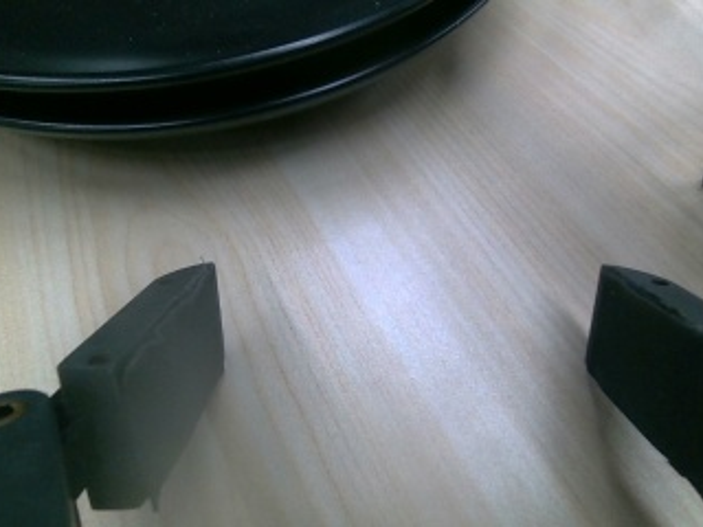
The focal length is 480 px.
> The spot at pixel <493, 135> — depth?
133mm
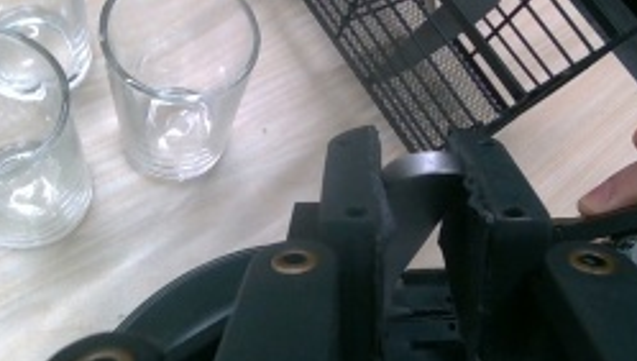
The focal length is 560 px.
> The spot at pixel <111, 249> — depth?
298mm
